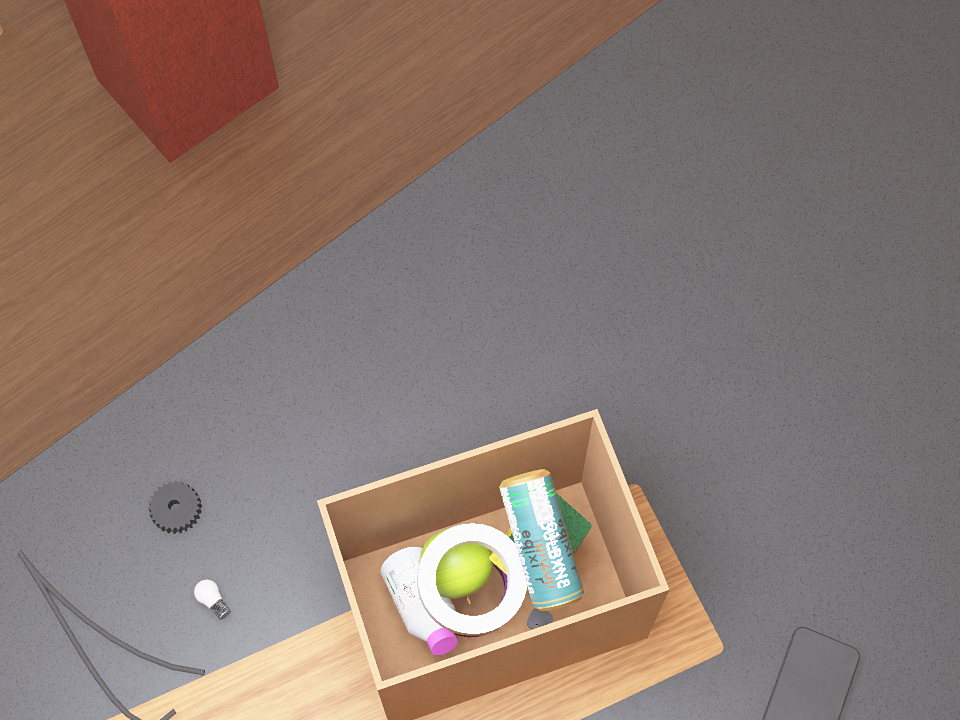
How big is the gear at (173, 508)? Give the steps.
Actual size ~ 5.7 cm
Edge pixels: (154, 521), (196, 493)
Size in pixels = sqrt((196 - 154)**2 + (521 - 493)**2) = 50 px
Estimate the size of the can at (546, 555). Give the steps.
Actual size ~ 13.6 cm
Edge pixels: (523, 474), (561, 607)
Size in pixels = sqrt((561 - 523)**2 + (607 - 474)**2) = 138 px
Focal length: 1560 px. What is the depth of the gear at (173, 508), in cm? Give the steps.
Depth = focal length * actual size / size in pixels = 1560 * 5.7 / 50 = 177.8 cm
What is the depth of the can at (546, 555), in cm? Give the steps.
Depth = focal length * actual size / size in pixels = 1560 * 13.6 / 138 = 153.7 cm
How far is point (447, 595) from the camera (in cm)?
162.9
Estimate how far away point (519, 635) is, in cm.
150.9
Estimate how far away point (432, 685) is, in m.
1.559
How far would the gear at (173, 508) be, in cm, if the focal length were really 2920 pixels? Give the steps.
Depth = focal length * actual size / size in pixels = 2920 * 5.7 / 50 = 332.9 cm
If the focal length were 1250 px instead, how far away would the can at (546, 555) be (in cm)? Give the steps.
Depth = focal length * actual size / size in pixels = 1250 * 13.6 / 138 = 123.2 cm
